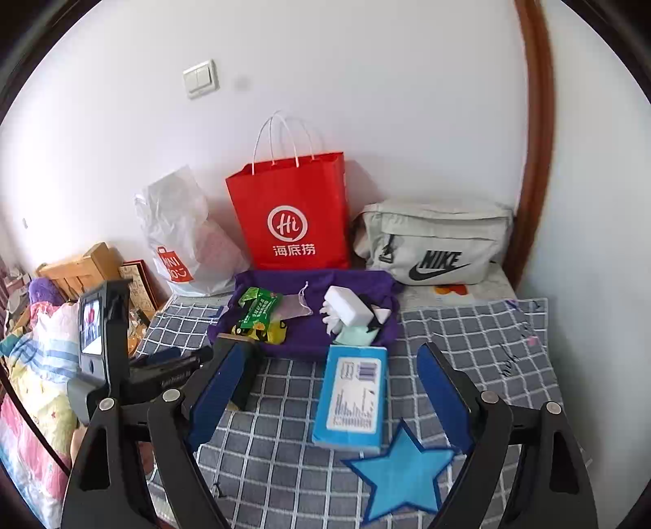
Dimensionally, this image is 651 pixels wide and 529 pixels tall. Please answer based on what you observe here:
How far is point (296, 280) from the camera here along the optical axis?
57.1cm

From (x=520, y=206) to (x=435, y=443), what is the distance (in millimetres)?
617

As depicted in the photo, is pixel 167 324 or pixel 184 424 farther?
pixel 167 324

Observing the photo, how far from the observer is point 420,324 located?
45.7 cm

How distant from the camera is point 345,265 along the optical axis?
1.846 feet

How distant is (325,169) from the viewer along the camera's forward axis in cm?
43.0

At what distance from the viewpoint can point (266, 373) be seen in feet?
1.362

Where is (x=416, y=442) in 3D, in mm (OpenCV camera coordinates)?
(125, 240, 292)

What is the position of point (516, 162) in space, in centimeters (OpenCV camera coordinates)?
(47.8, -29.4, 46.5)

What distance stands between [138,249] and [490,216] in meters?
1.098

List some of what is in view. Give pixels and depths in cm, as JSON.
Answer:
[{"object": "blue star", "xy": [402, 467], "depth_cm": 26.3}, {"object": "red paper bag", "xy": [293, 215], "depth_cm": 49.1}, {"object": "white Miniso plastic bag", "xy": [183, 240], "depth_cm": 45.6}, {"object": "blue tissue pack", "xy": [351, 399], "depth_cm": 31.0}, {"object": "grey Nike bag", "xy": [435, 243], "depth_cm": 48.2}]

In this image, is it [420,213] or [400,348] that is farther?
[420,213]

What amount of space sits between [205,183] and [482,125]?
71.2cm

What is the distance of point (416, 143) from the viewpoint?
0.485 meters

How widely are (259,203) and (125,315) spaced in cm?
37.5

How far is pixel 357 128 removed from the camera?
47.9cm

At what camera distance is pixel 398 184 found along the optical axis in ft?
1.808

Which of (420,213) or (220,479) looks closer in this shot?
(220,479)
